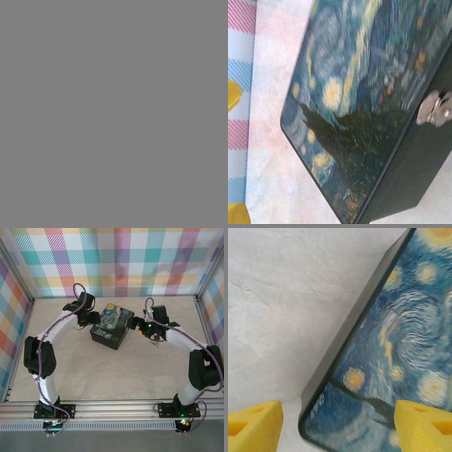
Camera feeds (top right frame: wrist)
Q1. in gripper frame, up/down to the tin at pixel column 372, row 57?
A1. Up 3.9 cm

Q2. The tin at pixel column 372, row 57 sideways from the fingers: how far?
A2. Right 0.4 cm

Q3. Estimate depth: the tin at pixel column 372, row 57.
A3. ~18.0 cm

